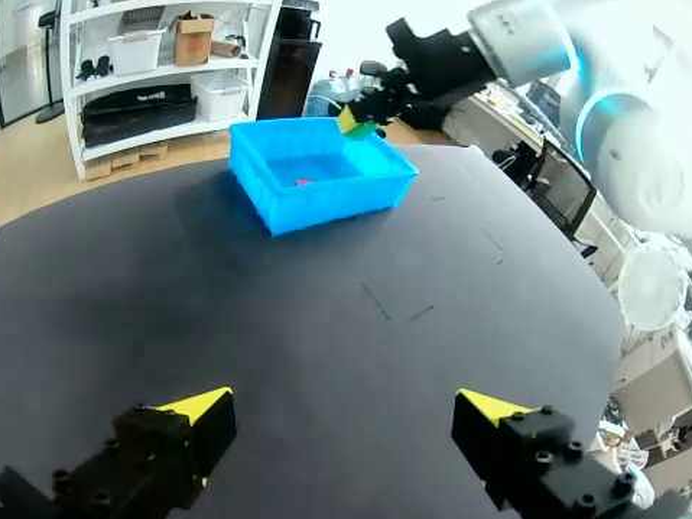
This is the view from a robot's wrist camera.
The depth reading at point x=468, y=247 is 0.464 metres.
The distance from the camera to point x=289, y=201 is 0.321 metres.
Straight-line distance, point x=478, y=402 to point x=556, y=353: 0.413 metres.
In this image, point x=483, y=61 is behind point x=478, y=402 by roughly 0.133 metres.
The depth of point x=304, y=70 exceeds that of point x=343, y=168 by 1.262 metres.
